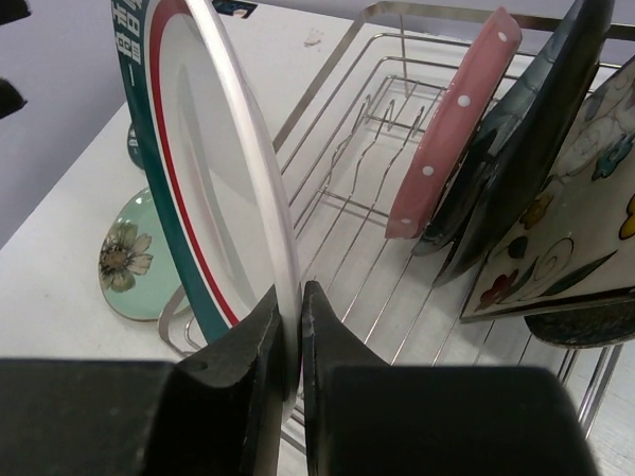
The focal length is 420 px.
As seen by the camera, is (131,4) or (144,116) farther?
(144,116)

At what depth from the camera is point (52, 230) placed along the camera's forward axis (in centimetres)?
62.4

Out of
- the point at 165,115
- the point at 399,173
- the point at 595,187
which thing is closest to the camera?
the point at 165,115

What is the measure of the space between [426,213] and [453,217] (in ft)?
0.061

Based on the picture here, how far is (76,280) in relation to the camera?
561mm

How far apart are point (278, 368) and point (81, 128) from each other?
0.781 meters

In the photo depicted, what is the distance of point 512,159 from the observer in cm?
20.4

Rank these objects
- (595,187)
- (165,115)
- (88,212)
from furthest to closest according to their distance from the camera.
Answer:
1. (88,212)
2. (595,187)
3. (165,115)

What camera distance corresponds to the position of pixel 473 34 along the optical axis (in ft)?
1.688

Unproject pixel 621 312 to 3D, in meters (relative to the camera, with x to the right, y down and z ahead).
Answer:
(0.138, 0.034, 0.187)

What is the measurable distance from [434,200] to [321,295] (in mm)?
189

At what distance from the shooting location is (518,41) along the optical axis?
27.8cm

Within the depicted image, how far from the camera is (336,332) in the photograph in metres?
0.095

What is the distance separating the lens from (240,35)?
67.9cm

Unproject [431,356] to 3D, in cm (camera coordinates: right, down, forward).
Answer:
(10.4, 10.8, 37.6)

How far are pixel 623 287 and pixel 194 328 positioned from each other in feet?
1.330

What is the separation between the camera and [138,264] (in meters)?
0.525

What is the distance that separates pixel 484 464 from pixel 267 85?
62.8 centimetres

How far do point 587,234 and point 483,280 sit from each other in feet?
0.379

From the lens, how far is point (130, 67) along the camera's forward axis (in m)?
0.215

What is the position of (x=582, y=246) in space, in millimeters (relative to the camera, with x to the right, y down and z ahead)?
(153, 5, 238)

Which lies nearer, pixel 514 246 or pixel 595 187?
pixel 595 187

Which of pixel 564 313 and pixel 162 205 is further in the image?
pixel 162 205
